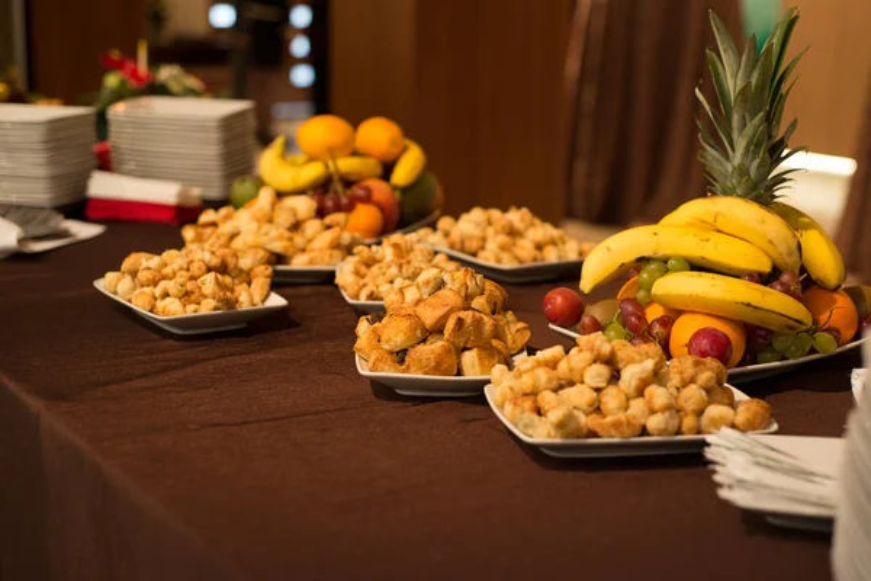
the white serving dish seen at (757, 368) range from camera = 63.9 inches
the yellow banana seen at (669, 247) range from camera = 66.1 inches
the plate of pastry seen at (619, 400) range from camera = 56.8 inches
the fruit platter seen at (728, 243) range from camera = 65.6 inches
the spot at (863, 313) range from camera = 69.3 inches
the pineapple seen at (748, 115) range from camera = 66.7 inches
